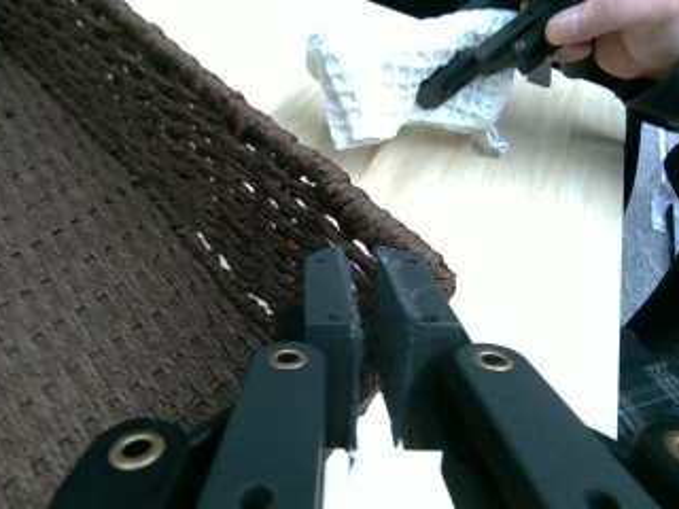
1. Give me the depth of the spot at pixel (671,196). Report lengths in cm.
It's about 141.6 centimeters away.
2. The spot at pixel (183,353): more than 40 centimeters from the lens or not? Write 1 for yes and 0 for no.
0
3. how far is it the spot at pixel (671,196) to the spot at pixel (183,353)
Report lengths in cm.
Close to 162.5 centimeters.
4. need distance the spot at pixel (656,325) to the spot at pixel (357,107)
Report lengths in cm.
Best guess: 40.5 centimeters.
